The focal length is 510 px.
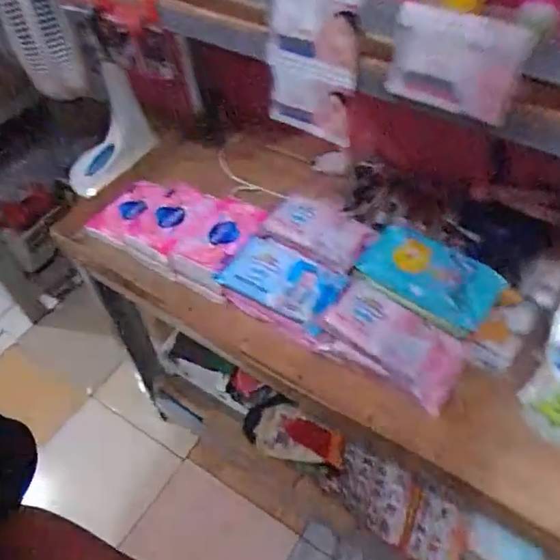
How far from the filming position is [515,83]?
1.488 feet

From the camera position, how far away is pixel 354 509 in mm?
1065

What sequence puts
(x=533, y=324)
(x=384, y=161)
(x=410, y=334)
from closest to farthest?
(x=410, y=334), (x=533, y=324), (x=384, y=161)

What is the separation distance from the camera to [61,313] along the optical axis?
181.8 cm

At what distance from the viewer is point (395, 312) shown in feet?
2.38

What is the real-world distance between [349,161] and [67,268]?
1213mm

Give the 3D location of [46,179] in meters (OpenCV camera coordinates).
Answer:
(-0.731, -0.316, 1.597)

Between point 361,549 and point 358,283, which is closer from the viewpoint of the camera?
point 358,283

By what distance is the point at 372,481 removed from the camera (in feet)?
3.49

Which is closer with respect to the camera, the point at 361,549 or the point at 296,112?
the point at 296,112

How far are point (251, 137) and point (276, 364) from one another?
0.54m

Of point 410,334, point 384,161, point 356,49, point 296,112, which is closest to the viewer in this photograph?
point 356,49

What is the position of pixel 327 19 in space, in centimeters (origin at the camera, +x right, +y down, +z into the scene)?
(4.8, -26.6, 52.0)

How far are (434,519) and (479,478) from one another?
0.31 metres

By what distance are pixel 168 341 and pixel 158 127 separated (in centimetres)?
53.6

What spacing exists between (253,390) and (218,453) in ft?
0.93

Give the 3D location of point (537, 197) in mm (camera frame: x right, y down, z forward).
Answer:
(429, -139, 851)

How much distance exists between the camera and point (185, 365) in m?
1.32

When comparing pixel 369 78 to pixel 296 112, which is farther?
pixel 296 112

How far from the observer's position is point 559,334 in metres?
0.61

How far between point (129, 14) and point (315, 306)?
50.7 cm

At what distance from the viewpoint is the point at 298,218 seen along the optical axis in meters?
0.85

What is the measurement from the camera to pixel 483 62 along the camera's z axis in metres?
0.45
